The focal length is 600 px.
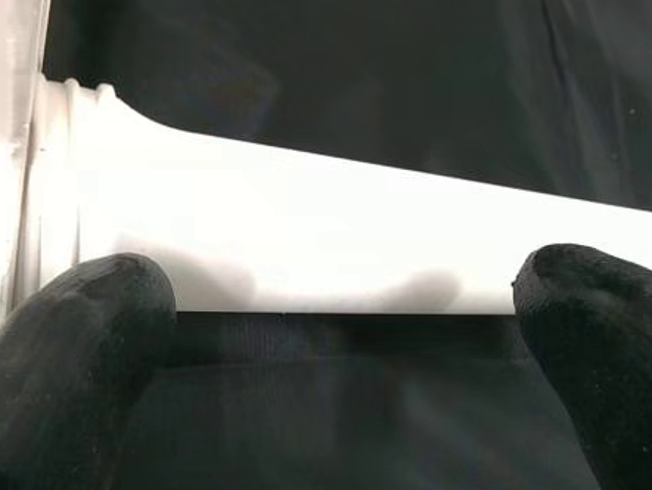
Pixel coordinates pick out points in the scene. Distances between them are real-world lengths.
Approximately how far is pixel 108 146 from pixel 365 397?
8.2 centimetres

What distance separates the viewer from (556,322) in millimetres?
91

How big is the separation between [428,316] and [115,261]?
0.278 feet

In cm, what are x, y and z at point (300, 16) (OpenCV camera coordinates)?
(-0.9, -7.7, 20.0)

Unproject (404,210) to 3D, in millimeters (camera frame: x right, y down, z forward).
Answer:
(18, -8, 136)

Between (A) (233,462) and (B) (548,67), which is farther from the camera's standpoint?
(B) (548,67)

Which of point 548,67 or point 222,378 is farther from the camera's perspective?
point 548,67

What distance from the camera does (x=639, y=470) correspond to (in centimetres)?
7.3

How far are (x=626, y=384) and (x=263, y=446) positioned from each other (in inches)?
3.05

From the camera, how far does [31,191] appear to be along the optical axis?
8.8 centimetres

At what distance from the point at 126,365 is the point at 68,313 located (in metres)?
0.01

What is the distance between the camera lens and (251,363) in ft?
0.43

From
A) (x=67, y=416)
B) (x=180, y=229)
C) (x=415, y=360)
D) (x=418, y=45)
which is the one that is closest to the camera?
(x=67, y=416)

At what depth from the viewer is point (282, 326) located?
5.26 inches

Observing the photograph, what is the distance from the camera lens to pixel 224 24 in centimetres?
18.7

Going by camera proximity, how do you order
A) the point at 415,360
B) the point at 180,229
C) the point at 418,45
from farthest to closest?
the point at 418,45
the point at 415,360
the point at 180,229

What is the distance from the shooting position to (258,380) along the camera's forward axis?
0.435 ft

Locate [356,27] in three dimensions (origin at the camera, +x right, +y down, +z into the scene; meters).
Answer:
(0.011, -0.076, 0.208)

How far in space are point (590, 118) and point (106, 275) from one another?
216 millimetres

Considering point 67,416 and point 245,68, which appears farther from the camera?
point 245,68

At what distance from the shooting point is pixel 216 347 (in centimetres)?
12.7

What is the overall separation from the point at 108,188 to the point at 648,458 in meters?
0.08

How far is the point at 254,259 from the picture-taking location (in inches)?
4.62
